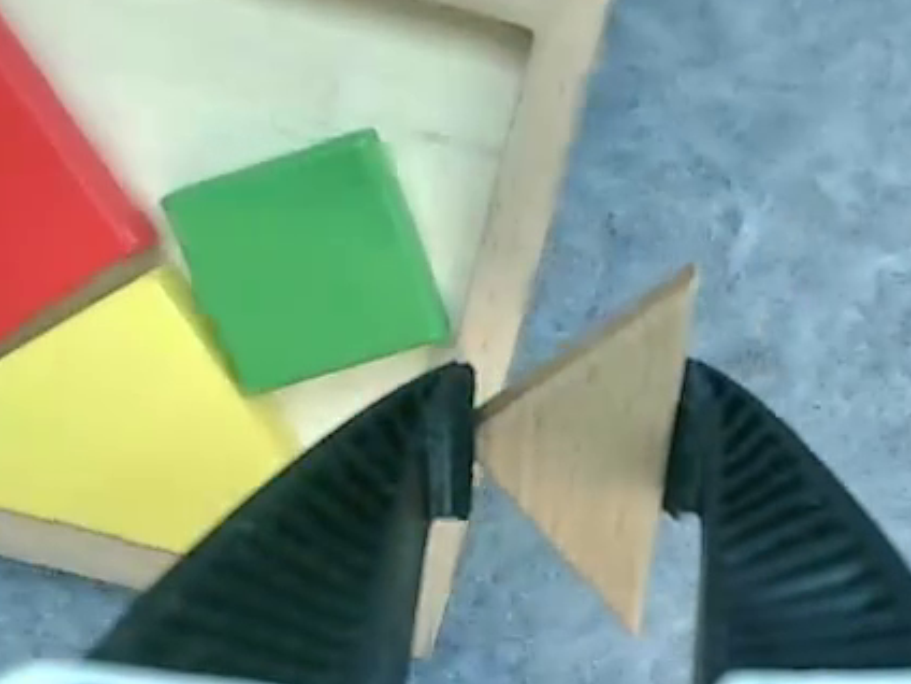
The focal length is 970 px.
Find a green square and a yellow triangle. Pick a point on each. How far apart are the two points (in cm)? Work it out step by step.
Green square: pixel (312, 285), depth ≈ 15.3 cm
Yellow triangle: pixel (112, 426), depth ≈ 16.0 cm
Offset in the image plane ≈ 4.2 cm
Depth offset = 16.0 - 15.3 = 0.7 cm
Straight-line distance = √(offset in the image plane² + depth offset²) = √(4.2² + 0.7²) = 4.3 cm
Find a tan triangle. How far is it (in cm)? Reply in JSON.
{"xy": [574, 437], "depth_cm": 11.4}
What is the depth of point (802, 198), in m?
0.157
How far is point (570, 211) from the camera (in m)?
0.159
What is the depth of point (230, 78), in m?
0.153
